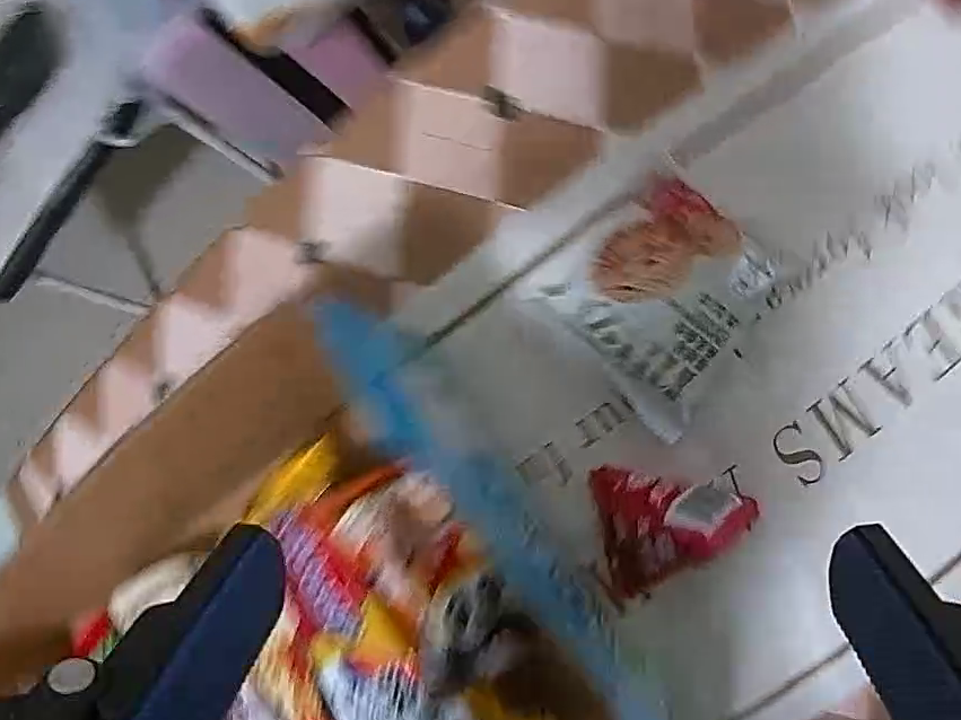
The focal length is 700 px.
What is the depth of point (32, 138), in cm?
73.9
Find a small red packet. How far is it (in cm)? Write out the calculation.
Position in the image: (667, 521)
Edge pixels: (602, 535), (758, 506)
Size in pixels = sqrt((758 - 602)^2 + (535 - 506)^2) = 159 px
Physical size: about 6.7 cm
Distance from the camera = focal length * physical size / size in pixels = 700 * 6.7 / 159 = 29.5 cm
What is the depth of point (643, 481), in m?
0.286
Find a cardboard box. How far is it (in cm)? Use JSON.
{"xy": [177, 455], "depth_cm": 23.5}
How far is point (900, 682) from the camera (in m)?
0.077
